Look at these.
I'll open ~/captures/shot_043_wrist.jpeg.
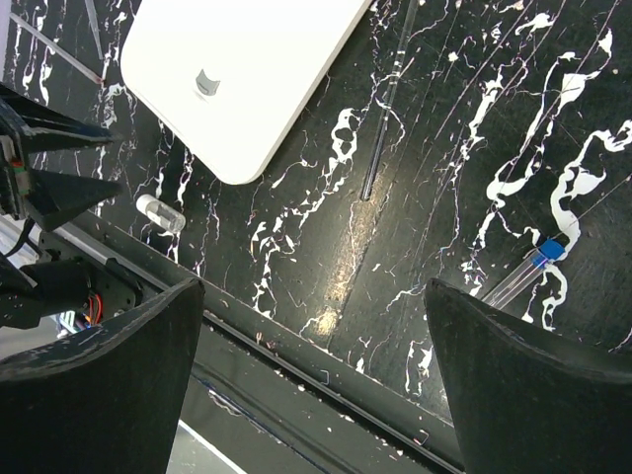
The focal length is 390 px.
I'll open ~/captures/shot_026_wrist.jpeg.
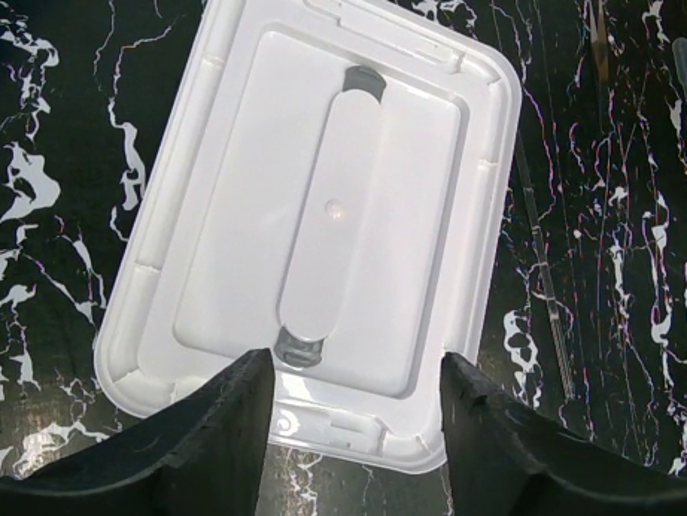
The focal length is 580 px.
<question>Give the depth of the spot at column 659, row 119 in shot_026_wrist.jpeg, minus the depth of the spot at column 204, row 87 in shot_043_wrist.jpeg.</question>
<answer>10.0 centimetres</answer>
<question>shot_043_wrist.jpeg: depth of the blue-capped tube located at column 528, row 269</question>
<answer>approx. 26.3 centimetres</answer>
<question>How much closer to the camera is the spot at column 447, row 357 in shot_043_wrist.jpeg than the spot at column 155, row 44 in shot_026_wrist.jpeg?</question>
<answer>23.8 centimetres</answer>
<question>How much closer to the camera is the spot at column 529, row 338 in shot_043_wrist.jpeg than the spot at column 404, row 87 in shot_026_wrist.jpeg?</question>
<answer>31.6 centimetres</answer>
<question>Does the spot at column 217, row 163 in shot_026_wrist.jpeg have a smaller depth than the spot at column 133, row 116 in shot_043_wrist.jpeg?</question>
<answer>yep</answer>
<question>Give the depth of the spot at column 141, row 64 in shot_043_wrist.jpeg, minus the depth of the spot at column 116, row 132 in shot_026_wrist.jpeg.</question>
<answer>5.8 centimetres</answer>
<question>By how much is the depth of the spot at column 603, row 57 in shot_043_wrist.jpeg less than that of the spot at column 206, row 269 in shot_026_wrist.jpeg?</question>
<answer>10.3 centimetres</answer>
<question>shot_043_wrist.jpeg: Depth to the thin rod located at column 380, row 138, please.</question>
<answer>approx. 30.5 centimetres</answer>
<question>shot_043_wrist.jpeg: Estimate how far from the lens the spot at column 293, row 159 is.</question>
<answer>approx. 34.2 centimetres</answer>
